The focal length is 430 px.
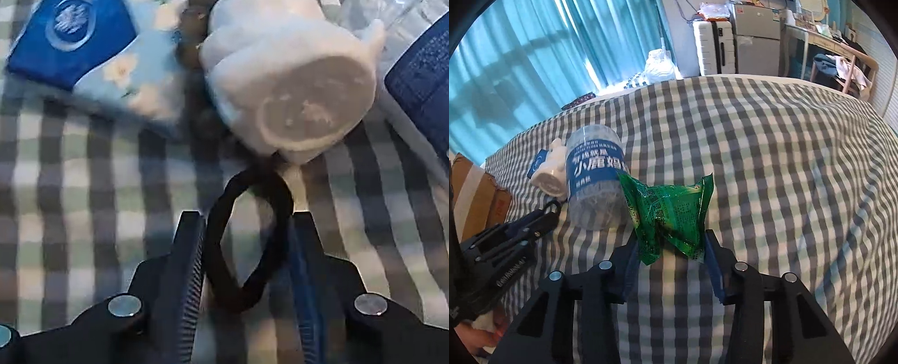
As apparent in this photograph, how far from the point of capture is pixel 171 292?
0.088 meters

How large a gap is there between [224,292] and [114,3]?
110 mm

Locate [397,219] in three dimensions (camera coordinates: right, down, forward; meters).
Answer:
(0.059, 0.014, 0.140)

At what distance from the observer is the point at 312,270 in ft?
0.306

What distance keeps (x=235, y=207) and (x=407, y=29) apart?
0.078 metres

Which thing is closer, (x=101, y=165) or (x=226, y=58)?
(x=226, y=58)

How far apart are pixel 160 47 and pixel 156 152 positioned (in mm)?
37

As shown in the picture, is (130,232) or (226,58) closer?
(226,58)

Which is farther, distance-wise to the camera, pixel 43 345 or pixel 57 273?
pixel 57 273

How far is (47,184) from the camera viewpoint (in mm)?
142

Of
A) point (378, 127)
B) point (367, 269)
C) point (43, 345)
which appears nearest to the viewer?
point (43, 345)

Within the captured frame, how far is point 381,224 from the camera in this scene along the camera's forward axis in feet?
0.456

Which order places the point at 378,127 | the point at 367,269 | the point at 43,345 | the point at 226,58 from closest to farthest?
the point at 43,345 < the point at 226,58 < the point at 367,269 < the point at 378,127

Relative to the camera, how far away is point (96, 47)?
0.464 ft

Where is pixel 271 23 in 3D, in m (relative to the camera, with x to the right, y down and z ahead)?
(0.013, -0.043, 0.111)

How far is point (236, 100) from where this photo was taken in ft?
0.361

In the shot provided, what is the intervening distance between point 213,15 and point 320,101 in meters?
0.044

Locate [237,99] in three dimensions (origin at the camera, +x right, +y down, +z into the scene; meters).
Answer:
(0.003, -0.021, 0.110)

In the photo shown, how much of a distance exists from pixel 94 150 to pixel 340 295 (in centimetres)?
10.1

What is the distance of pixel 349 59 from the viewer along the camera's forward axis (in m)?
0.106

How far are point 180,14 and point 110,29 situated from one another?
0.087 ft

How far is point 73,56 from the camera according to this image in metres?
0.141

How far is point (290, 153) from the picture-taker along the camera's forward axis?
133 millimetres
